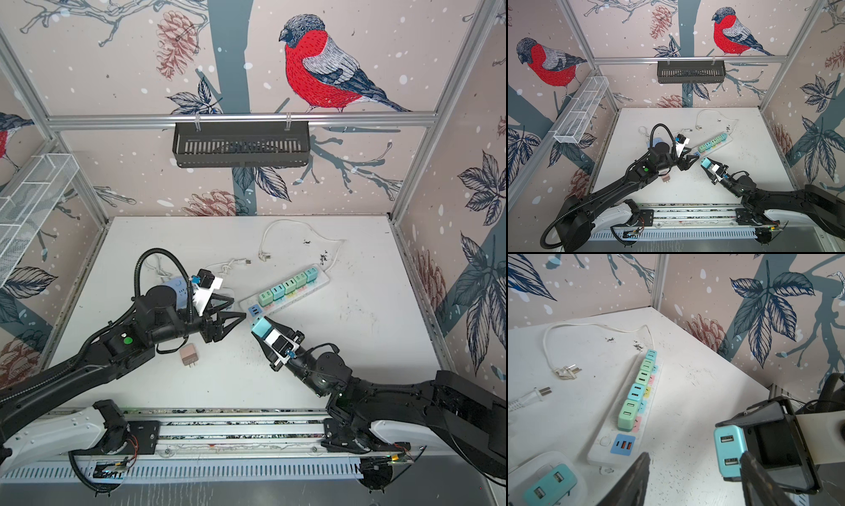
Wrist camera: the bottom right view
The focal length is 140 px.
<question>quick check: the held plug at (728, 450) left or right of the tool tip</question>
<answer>Should be right.</answer>
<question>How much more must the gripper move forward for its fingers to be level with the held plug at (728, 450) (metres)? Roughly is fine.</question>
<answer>Roughly 0.03 metres ahead of the tips.</answer>
